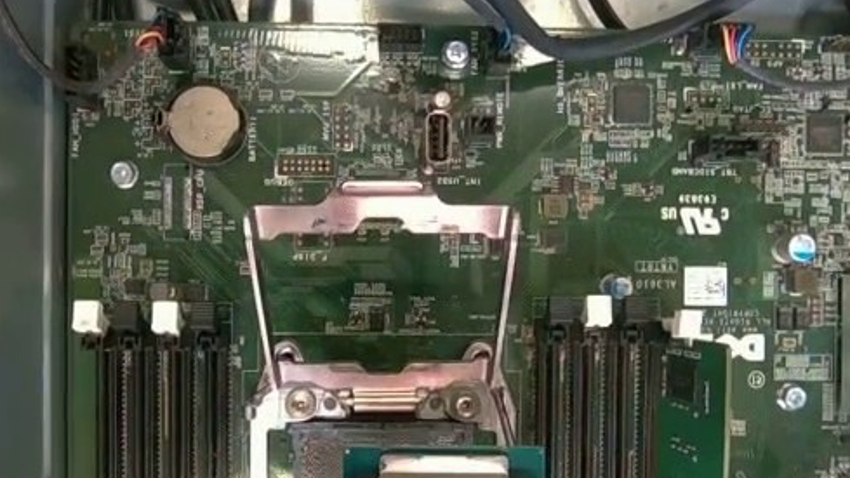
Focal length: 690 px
<question>How broad is the coin battery? (Unit: inches) Number only.</question>
<answer>0.8</answer>
<question>Estimate, in the real 3D scene, the distance from the coin battery at [204, 124] to the cpu cover at [385, 205]. (Unit: inches) Number only.</question>
<answer>2.2</answer>
<question>distance from camera to the cpu cover? (Unit: inches) Number only.</question>
<answer>7.8</answer>
